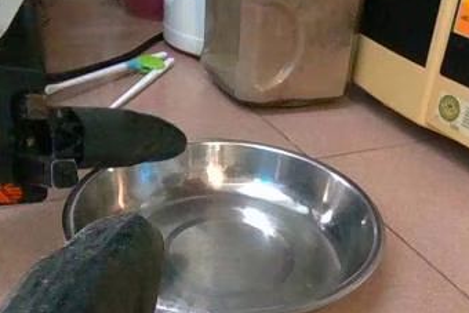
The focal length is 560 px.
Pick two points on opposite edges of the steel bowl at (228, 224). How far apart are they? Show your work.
True span ≈ 15.4 cm
Edge pixels: (86, 177), (370, 272)
Span in the image = sqrt((370 - 86)^2 + (272 - 177)^2) = 299 px
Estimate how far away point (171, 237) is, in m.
0.31
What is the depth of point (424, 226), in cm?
35.6
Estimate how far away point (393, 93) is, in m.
0.46
